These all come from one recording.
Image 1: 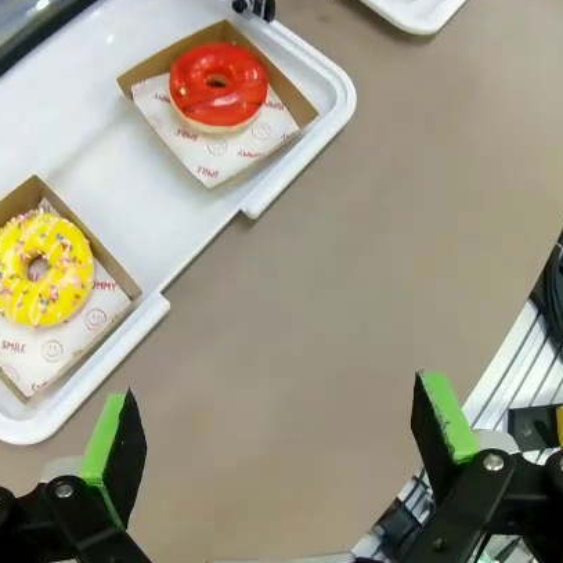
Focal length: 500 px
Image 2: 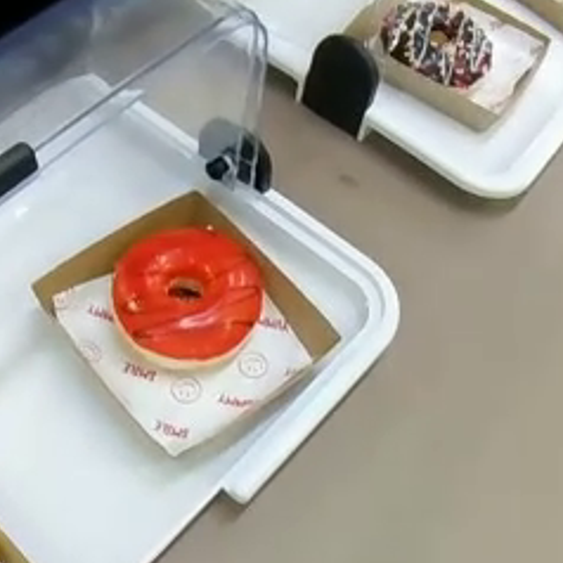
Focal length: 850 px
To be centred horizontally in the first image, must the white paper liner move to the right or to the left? right
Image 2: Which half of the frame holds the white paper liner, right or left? left
